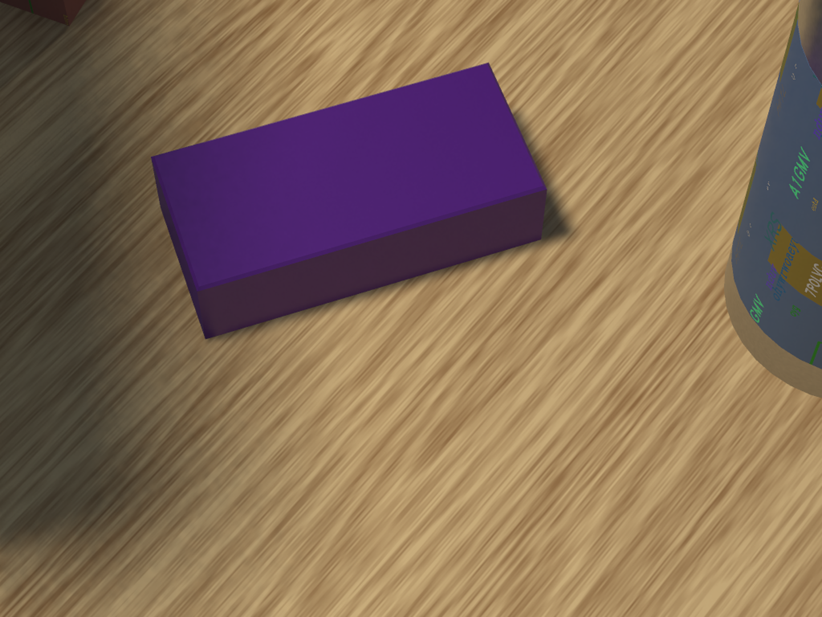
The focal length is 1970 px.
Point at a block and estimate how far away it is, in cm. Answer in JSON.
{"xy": [349, 198], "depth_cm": 53.5}
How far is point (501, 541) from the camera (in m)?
0.514
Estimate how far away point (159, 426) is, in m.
0.530
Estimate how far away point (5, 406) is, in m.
0.533
